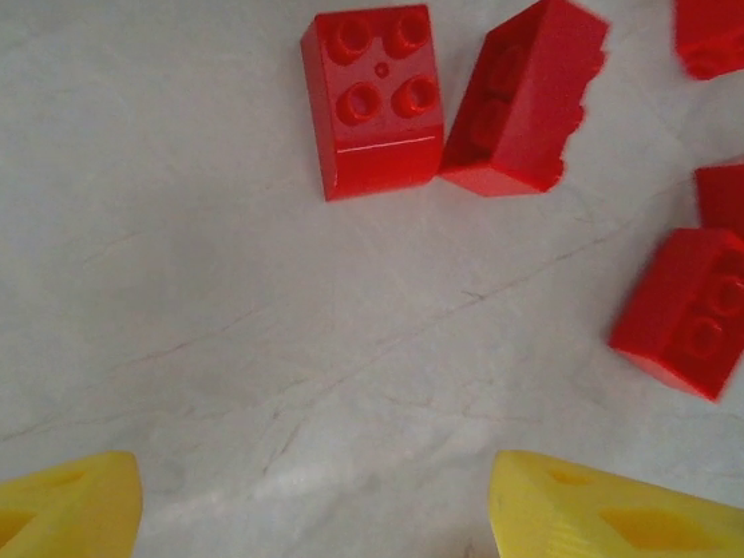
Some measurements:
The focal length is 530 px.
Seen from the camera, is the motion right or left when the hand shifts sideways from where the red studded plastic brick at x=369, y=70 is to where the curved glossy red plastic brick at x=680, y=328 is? right
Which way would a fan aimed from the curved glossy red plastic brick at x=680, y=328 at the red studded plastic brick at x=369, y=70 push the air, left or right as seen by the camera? left
